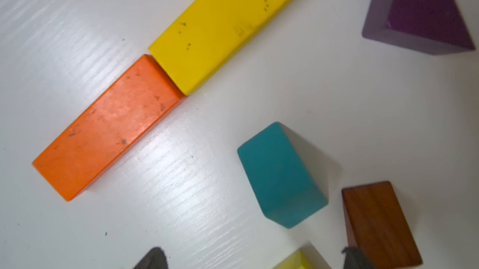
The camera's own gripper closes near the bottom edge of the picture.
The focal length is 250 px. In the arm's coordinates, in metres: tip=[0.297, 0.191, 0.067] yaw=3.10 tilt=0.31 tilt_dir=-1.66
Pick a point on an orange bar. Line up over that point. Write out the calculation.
Orange bar: at (142, 96)
Where the gripper would land: (250, 191)
Gap right in the image ≈ -0.058 m
Gap up in the image ≈ 0.057 m
Image right, in the arm's axes = (cos(yaw), sin(yaw)) = (cos(3.10), sin(3.10)) = (-0.999, 0.042)
Image up, in the arm's axes = (-sin(yaw), cos(yaw)) = (-0.042, -0.999)
Move = gap right · image right + gap up · image up = -0.058 · (-0.999, 0.042) + 0.057 · (-0.042, -0.999) = (0.056, -0.059) m
New position = tip + move = (0.297, 0.191) + (0.056, -0.059) = (0.353, 0.132) m
Length of the move = √(0.056² + (-0.059)²) = 0.081 m
Lined up to begin with (within 0.02 m)? 0.081 ≥ 0.02, so no
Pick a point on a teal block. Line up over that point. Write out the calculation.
Teal block: at (288, 194)
Where the gripper would land: (250, 191)
Gap right in the image ≈ 0.020 m
Gap up in the image ≈ 0.011 m
Image right, in the arm's axes = (cos(yaw), sin(yaw)) = (cos(3.10), sin(3.10)) = (-0.999, 0.042)
Image up, in the arm's axes = (-sin(yaw), cos(yaw)) = (-0.042, -0.999)
Move = gap right · image right + gap up · image up = 0.020 · (-0.999, 0.042) + 0.011 · (-0.042, -0.999) = (-0.020, -0.010) m
New position = tip + move = (0.297, 0.191) + (-0.020, -0.010) = (0.277, 0.181) m
Length of the move = √((-0.020)² + (-0.010)²) = 0.022 m
Lined up to begin with (within 0.02 m)? 0.022 ≥ 0.02, so no
